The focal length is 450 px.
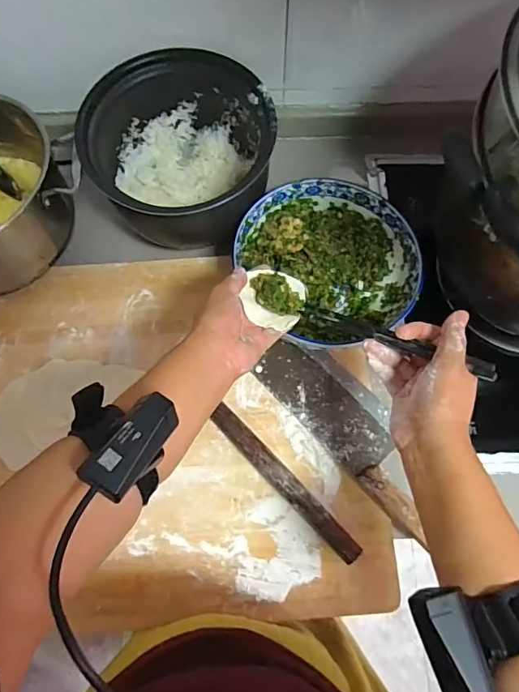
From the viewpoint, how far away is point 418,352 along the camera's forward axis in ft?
1.38

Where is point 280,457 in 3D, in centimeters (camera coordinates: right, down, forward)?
(2.5, 13.4, 54.5)

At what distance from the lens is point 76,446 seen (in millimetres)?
317

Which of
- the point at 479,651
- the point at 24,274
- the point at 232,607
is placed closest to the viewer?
the point at 479,651

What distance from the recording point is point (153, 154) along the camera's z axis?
66.7 cm

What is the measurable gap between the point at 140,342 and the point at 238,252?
176mm

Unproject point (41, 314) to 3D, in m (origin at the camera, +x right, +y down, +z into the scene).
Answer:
(-0.294, -0.042, 0.610)

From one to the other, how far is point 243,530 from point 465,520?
0.884ft

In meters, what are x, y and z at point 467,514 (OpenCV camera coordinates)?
(0.154, 0.125, 0.336)

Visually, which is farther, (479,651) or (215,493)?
(215,493)

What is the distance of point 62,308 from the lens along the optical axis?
0.61 metres

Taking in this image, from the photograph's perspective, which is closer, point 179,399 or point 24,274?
point 179,399

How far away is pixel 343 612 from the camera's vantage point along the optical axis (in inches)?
19.50

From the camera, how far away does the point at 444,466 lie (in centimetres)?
34.9

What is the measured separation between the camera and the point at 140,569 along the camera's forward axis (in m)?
0.52

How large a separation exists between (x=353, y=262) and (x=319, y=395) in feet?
0.58

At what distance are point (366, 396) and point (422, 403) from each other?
199 mm

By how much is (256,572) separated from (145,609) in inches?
5.09

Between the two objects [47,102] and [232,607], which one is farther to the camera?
[47,102]

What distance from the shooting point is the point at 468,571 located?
1.067 ft

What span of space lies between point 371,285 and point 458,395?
0.27 meters

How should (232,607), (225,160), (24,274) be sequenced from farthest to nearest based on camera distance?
(225,160) > (24,274) > (232,607)

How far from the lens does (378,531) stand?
0.52 metres
